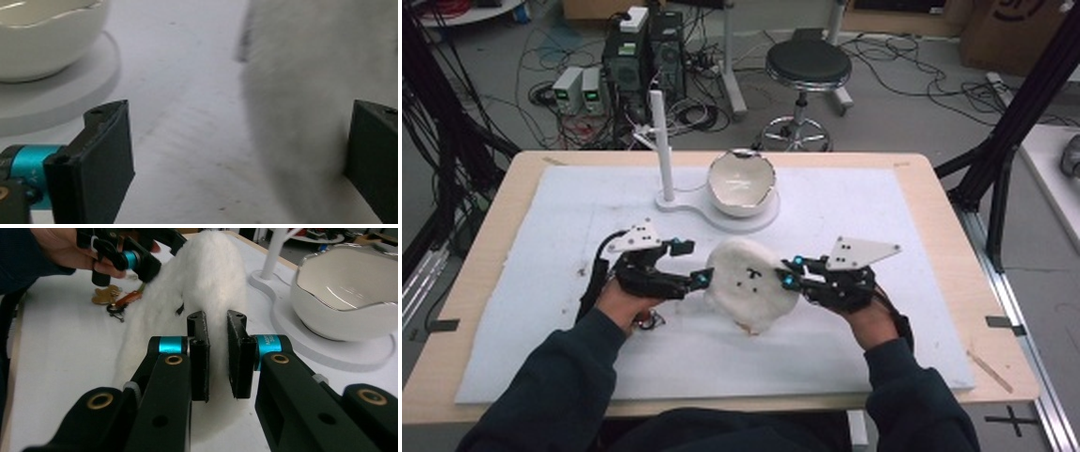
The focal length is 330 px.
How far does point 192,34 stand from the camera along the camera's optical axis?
0.373 m

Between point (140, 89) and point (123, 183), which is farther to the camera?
point (140, 89)

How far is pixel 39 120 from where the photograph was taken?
222 mm

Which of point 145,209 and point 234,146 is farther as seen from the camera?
point 234,146

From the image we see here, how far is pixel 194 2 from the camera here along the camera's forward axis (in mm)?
446

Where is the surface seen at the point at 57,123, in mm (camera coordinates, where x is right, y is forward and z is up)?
(-96, 231, -8)

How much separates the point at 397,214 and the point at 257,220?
120 millimetres

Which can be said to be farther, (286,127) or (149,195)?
(149,195)

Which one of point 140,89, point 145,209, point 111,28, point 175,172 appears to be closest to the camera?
point 145,209

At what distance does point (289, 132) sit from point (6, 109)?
7.16 inches

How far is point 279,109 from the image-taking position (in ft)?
0.410

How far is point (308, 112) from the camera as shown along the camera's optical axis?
0.412ft

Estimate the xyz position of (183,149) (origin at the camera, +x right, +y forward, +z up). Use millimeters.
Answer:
(-10, 230, -26)

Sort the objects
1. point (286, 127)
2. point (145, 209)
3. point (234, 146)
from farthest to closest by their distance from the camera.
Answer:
1. point (234, 146)
2. point (145, 209)
3. point (286, 127)

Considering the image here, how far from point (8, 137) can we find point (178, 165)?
111 millimetres

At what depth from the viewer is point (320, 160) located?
4.98 inches

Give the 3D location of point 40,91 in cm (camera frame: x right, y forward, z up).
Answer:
(-11.0, 23.6, 1.4)

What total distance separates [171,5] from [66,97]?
0.236 m

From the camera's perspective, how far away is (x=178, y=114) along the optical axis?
25.9cm

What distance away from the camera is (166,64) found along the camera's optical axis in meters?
0.313

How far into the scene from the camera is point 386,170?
8.6 cm

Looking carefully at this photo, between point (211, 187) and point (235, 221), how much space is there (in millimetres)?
27

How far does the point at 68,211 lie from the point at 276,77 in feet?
0.275
